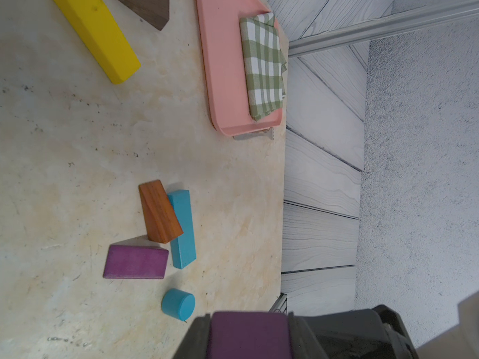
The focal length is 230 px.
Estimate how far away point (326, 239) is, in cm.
71.0
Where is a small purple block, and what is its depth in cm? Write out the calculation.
Pixel: (133, 262)
Edge pixels: (106, 261), (166, 265)
Size in the image = √((166 − 106)² + (265 − 261)²) = 60 px
Real size ≈ 6.0 cm
Distance from the camera = focal length × real size ÷ size in the image = 230 × 6.0 ÷ 60 = 23.0 cm
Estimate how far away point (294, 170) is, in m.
0.708
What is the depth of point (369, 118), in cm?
64.9
